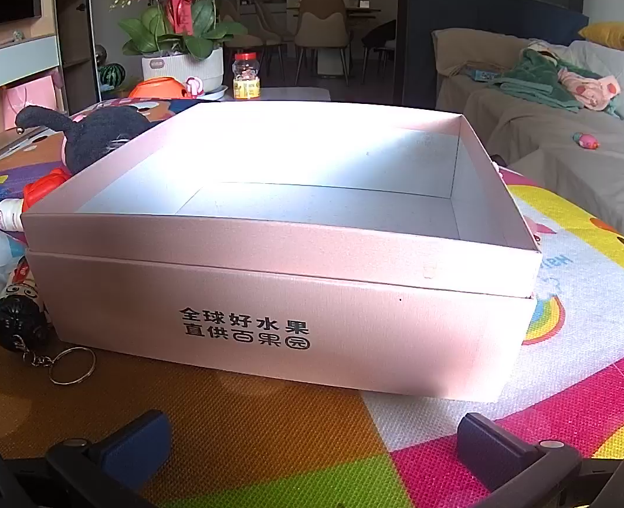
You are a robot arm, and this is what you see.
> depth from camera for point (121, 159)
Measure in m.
About 0.199 m.
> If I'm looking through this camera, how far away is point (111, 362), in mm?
About 174 mm from the camera.
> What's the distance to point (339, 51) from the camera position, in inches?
Roughly 159.3 in from the viewpoint.
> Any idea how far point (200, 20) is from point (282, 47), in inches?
137.7 in
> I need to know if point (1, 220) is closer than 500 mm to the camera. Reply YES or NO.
YES
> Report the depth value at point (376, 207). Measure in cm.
It's about 29.2 cm away.
